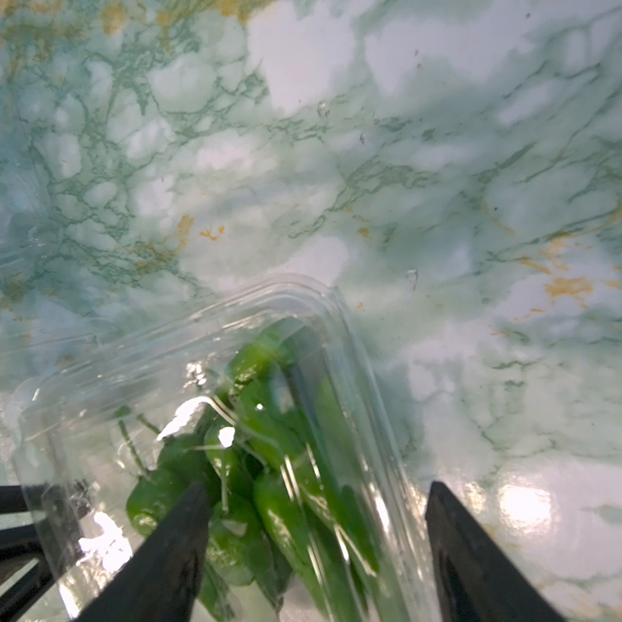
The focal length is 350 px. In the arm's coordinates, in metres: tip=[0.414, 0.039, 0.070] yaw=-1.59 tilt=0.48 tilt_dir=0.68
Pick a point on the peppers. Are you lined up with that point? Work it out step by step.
Peppers: pixel (264, 473)
Spot straight below the gripper: (348, 417)
Gap right in the image ≈ -0.025 m
Gap up in the image ≈ -0.010 m
Image right, in the arm's axes = (cos(yaw), sin(yaw)) = (cos(-1.59), sin(-1.59)) = (-0.019, -1.000)
Image up, in the arm's axes = (-sin(yaw), cos(yaw)) = (1.000, -0.019)
Move = gap right × image right + gap up × image up = -0.025 × (-0.019, -1.000) + (-0.010) × (1.000, -0.019) = (-0.010, 0.025) m
Goal = tip + move = (0.414, 0.039) + (-0.010, 0.025) = (0.404, 0.064) m
Distance to move = √((-0.010)² + 0.025²) = 0.027 m
Lined up (within 0.02 m)? 0.027 ≥ 0.02, so no
